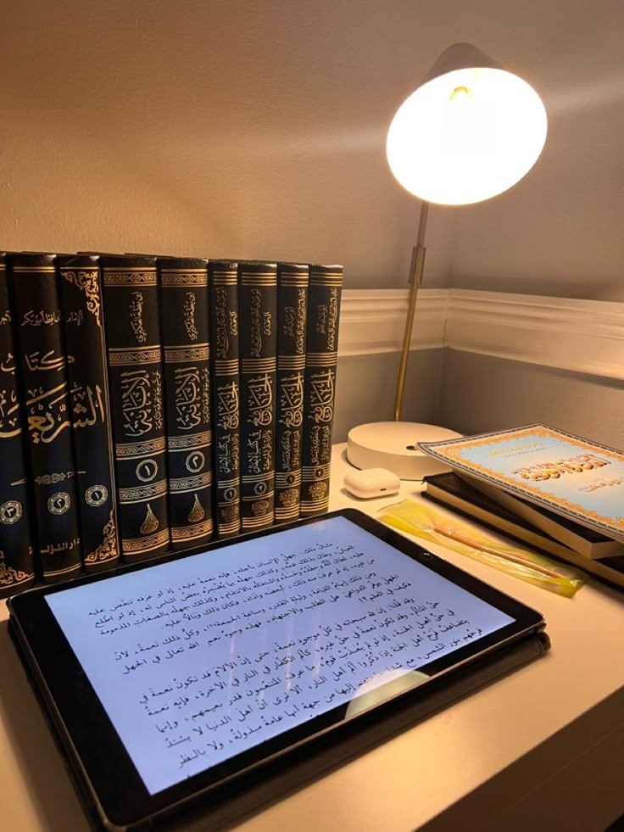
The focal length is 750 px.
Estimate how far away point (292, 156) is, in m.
0.682
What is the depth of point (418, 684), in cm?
40.0
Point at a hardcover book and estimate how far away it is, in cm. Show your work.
Pixel: (47, 413)
Edge pixels: (30, 253), (63, 578)
Apparent span = √((63 − 30)² + (578 − 253)²) = 327 px
True span ≈ 20.6 cm
Depth = focal length × true span ÷ apparent span = 750 × 20.6 ÷ 327 = 47.2 cm
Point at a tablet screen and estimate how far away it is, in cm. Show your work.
Pixel: (259, 641)
Edge pixels: (86, 675), (507, 614)
Apparent span = √((507 − 86)² + (675 − 614)²) = 425 px
True span ≈ 24.6 cm
Depth = focal length × true span ÷ apparent span = 750 × 24.6 ÷ 425 = 43.4 cm
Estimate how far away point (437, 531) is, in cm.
58.3
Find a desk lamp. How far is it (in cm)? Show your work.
Pixel: (448, 169)
Edge pixels: (384, 467), (482, 53)
Apparent span = √((482 − 384)² + (467 − 53)²) = 425 px
True span ≈ 35.3 cm
Depth = focal length × true span ÷ apparent span = 750 × 35.3 ÷ 425 = 62.3 cm
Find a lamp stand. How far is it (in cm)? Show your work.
Pixel: (398, 432)
Edge pixels: (395, 473), (423, 201)
Apparent span = √((423 − 395)² + (473 − 201)²) = 273 px
True span ≈ 26.0 cm
Depth = focal length × true span ÷ apparent span = 750 × 26.0 ÷ 273 = 71.4 cm
